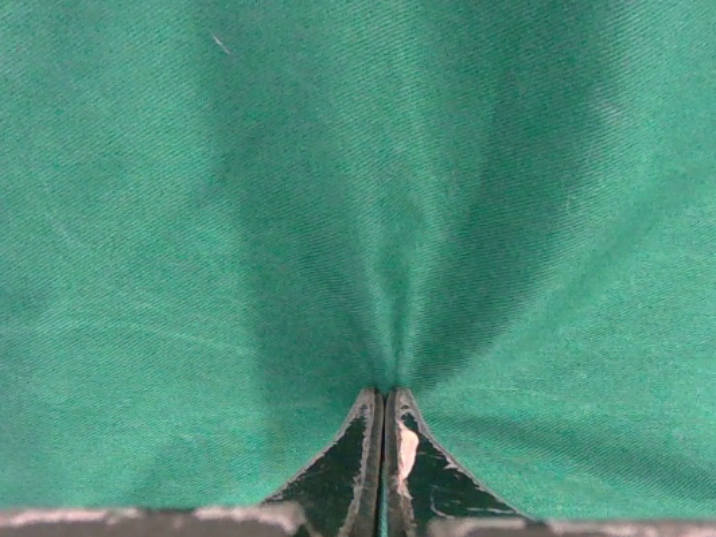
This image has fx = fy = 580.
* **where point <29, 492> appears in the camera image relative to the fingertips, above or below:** Below
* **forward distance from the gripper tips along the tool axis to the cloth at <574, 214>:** 2.0 centimetres
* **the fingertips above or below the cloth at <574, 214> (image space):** Below
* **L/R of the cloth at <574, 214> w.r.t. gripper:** Right
